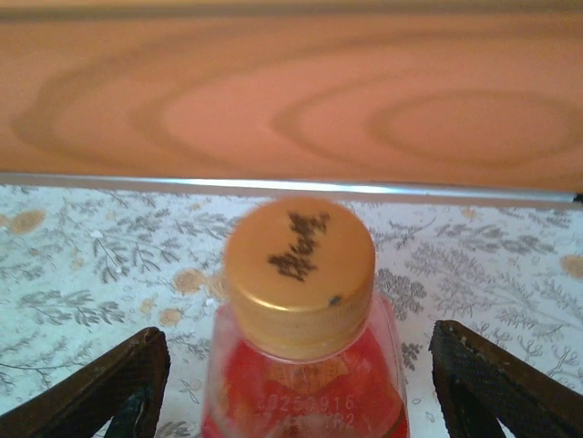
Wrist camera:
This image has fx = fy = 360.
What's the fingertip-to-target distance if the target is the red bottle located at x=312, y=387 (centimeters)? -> Roughly 2.0 cm.
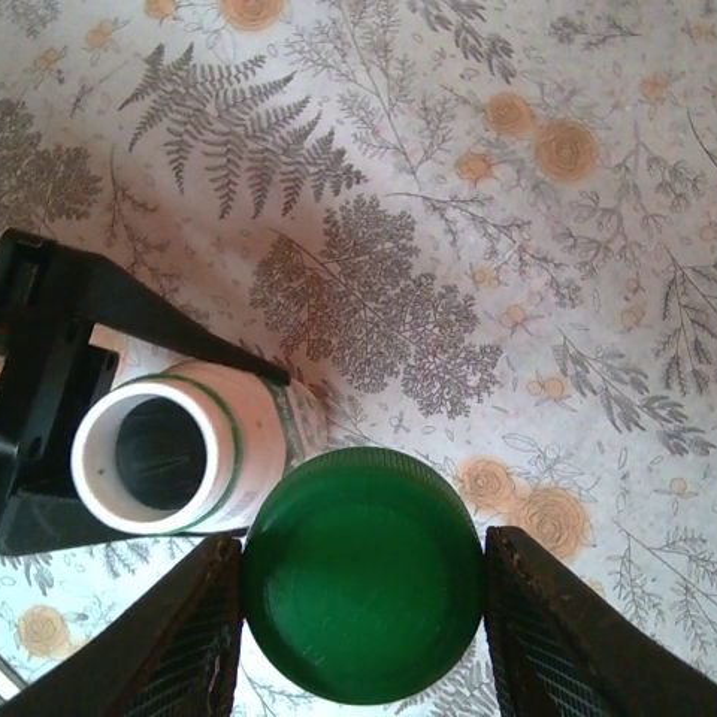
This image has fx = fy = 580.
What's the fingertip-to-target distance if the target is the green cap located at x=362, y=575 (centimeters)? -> Roughly 0.5 cm.
